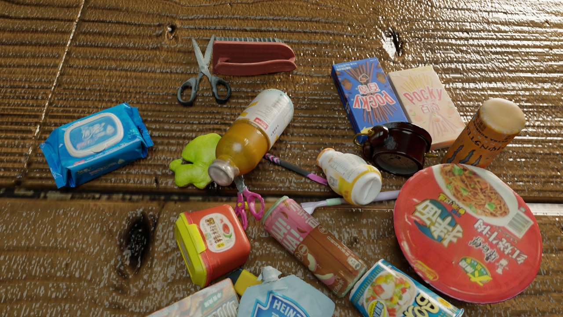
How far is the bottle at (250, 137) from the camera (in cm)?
60.3
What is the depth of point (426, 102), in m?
0.672
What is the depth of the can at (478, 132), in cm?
58.0
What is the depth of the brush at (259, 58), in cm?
70.3
